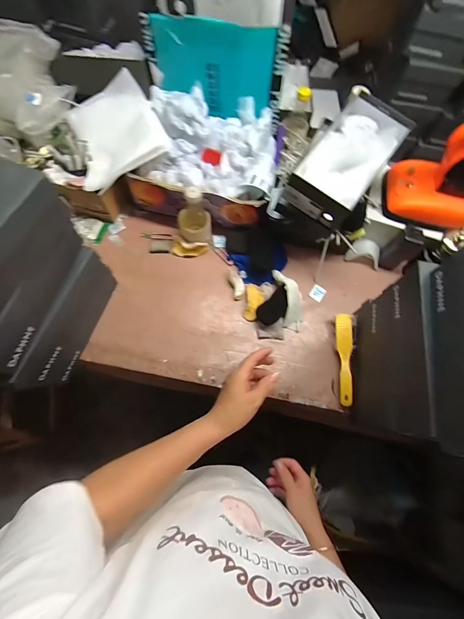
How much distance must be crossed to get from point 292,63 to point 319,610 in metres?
1.321

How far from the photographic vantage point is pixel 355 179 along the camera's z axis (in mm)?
626

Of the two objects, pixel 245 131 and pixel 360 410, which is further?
pixel 245 131

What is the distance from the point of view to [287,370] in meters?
0.701

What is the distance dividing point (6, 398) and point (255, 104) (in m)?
1.227

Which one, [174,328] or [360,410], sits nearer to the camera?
[360,410]

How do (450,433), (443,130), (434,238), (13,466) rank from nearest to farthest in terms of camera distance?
1. (450,433)
2. (434,238)
3. (443,130)
4. (13,466)

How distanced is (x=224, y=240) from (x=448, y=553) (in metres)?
1.134

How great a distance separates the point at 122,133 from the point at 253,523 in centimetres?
100.6

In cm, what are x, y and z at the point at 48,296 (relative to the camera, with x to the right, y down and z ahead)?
(-34.2, -2.4, 51.0)

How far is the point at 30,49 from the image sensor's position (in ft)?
2.332

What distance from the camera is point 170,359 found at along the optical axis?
69.2 cm

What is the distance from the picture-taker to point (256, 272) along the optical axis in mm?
774

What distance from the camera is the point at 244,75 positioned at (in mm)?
707

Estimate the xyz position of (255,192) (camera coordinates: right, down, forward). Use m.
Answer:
(0.061, -0.305, 0.712)

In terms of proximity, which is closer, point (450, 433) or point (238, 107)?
point (450, 433)

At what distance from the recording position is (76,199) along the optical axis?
2.544ft

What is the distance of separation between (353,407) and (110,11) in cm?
141.8

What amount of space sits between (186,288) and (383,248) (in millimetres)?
583

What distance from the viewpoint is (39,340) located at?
51.9 cm

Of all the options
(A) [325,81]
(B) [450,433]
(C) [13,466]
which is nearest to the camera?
(B) [450,433]

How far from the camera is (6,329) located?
44.4cm

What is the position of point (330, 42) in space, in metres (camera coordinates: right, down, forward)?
(0.683, -1.848, 1.892)
